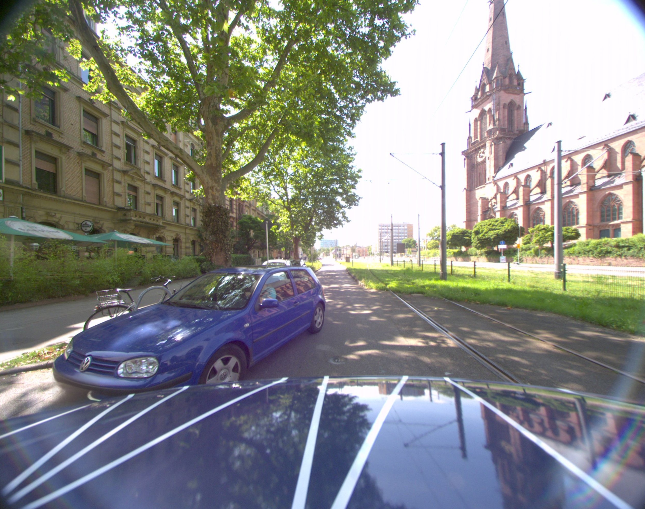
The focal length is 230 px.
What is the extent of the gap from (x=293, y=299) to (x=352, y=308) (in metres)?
4.04

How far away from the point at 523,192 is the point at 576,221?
10766mm

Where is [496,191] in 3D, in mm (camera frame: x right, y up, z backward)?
(43999, 15908, -58674)

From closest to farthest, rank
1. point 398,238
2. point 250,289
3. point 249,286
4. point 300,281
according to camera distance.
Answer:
point 249,286, point 250,289, point 300,281, point 398,238

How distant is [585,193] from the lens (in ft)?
124

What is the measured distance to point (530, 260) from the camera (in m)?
34.3

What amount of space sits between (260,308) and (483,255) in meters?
52.5

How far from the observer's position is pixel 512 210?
50.8m

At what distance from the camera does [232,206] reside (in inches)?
1521

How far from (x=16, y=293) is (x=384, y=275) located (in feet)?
59.7

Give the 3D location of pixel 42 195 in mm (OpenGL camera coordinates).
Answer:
(-14796, 3116, -12733)

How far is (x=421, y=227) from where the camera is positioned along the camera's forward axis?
3173 centimetres

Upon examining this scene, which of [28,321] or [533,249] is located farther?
[533,249]

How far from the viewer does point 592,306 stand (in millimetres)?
6489

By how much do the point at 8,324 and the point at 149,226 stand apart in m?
14.4

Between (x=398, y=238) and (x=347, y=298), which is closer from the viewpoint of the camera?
(x=347, y=298)

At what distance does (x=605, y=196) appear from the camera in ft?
119

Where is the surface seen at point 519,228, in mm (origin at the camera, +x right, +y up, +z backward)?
(33236, 4245, -38871)

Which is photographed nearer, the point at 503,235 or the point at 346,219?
the point at 346,219

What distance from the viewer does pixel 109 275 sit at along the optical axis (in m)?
9.80

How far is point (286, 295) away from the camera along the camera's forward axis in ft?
13.7

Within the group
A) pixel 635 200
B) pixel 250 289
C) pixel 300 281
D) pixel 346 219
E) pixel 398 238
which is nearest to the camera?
pixel 250 289

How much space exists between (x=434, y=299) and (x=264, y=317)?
23.2 feet
